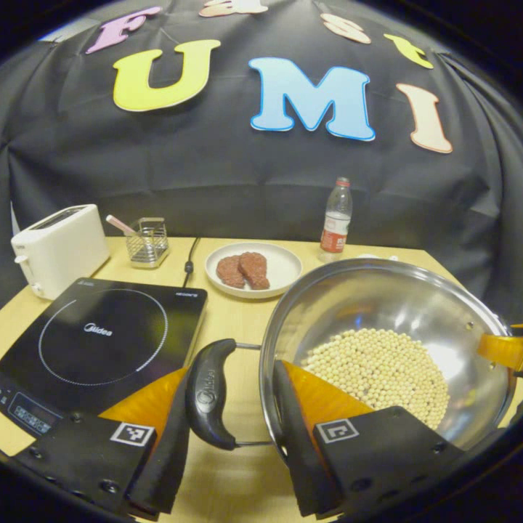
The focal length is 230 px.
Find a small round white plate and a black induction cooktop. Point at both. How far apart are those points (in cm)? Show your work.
Small round white plate: pixel (284, 264), depth ≈ 52.7 cm
Black induction cooktop: pixel (110, 338), depth ≈ 27.2 cm
Offset across the image ≈ 31.3 cm
Depth offset = 52.7 − 27.2 = 25.5 cm
Distance = √(offset across the image² + depth offset²) = √(31.3² + 25.5²) = 40.4 cm
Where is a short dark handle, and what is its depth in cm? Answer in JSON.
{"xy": [206, 389], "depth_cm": 10.5}
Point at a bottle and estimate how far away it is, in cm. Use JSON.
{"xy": [338, 209], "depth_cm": 46.4}
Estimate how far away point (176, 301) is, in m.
0.357
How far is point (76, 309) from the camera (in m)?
0.318
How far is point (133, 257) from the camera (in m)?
0.541
